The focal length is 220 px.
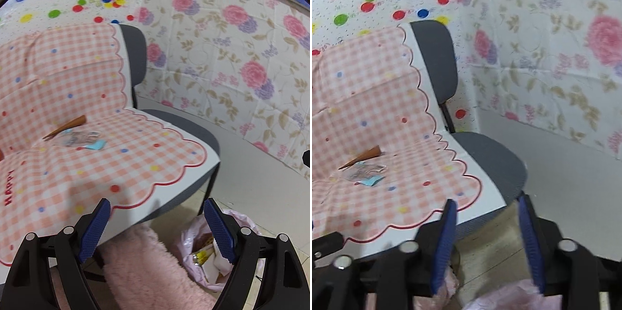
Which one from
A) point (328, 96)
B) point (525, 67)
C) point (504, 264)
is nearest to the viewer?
point (328, 96)

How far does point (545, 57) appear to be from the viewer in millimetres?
534

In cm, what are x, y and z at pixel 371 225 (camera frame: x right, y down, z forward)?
(-15.5, 11.3, 32.4)

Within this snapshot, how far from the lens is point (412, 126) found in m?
0.628

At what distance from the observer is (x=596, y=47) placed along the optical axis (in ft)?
1.259

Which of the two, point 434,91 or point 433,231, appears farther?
point 434,91

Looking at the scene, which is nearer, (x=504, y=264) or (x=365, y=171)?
(x=365, y=171)

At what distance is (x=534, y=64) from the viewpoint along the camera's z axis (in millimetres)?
582

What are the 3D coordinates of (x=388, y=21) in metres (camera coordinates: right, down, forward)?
(-0.300, -0.486, 0.678)

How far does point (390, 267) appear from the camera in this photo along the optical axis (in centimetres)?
6.6

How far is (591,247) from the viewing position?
0.625 metres

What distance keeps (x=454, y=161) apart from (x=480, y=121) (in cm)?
56.9

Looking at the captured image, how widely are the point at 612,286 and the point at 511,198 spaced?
0.955ft

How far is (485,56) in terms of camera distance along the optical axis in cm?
77.3

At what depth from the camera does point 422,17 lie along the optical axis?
2.397ft

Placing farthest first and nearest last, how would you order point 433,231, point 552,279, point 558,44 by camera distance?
point 558,44
point 433,231
point 552,279

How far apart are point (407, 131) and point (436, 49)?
0.824ft

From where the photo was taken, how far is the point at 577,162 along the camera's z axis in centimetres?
57.4

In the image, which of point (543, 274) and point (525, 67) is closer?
point (543, 274)

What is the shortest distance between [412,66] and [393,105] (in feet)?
0.402

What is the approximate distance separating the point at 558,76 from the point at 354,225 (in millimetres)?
568

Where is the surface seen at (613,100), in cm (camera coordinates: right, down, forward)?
(31.9, -12.0, 40.4)

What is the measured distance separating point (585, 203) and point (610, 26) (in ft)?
1.620
